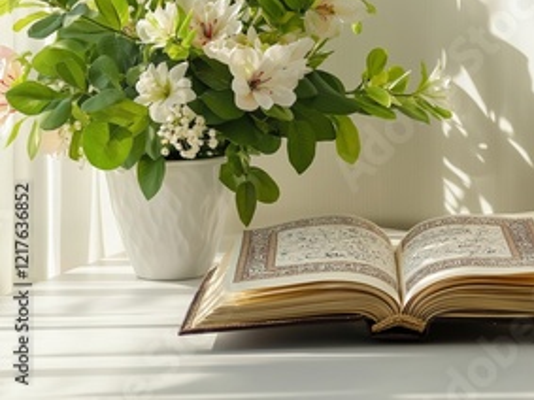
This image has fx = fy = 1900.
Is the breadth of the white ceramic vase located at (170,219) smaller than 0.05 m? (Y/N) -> N
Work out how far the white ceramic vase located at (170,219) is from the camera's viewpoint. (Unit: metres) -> about 1.72 m
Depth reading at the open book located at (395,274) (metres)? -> about 1.61 m
